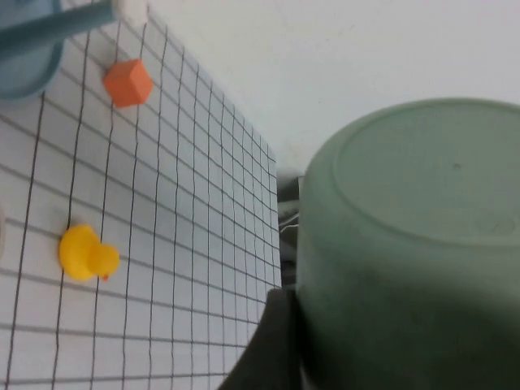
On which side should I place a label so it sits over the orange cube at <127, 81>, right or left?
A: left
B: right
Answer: A: left
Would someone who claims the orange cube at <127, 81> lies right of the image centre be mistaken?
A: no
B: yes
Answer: B: yes
